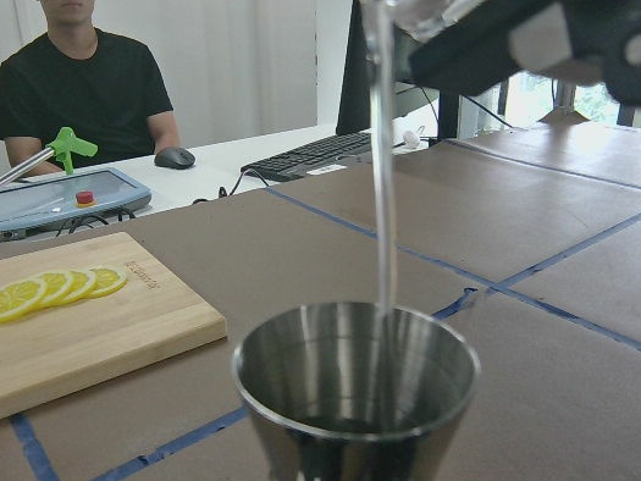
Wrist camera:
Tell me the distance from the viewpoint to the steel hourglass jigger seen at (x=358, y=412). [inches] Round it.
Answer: approximately 6 inches
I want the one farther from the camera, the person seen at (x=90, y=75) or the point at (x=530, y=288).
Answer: the person seen at (x=90, y=75)
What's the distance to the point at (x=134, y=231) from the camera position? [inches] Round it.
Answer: approximately 26 inches
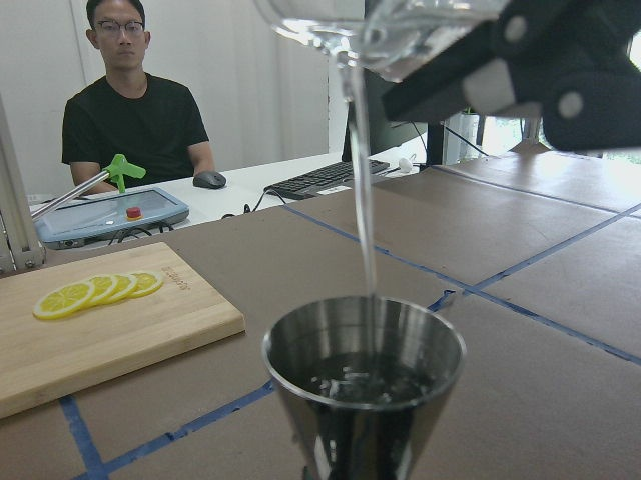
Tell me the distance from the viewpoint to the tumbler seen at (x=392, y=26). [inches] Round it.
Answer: approximately 4 inches
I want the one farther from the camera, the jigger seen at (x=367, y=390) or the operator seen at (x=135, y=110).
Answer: the operator
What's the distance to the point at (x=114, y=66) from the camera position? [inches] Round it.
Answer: approximately 62 inches
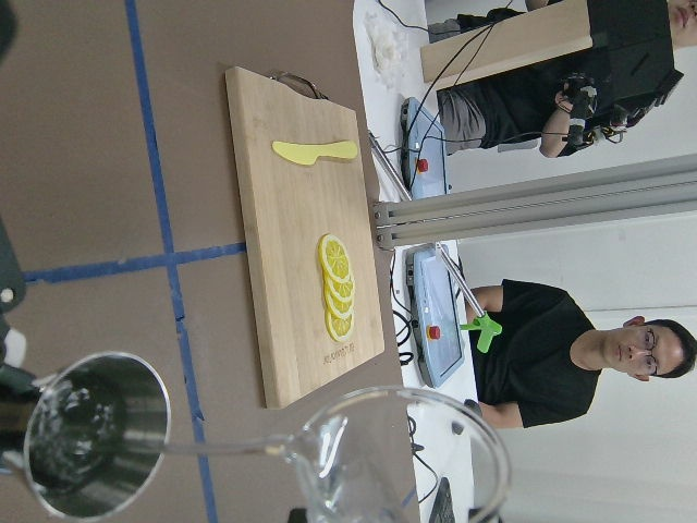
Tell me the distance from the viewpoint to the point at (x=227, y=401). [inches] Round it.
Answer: approximately 18 inches
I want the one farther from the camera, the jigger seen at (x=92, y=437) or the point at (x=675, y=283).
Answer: the point at (x=675, y=283)
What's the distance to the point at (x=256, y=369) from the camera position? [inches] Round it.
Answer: approximately 19 inches
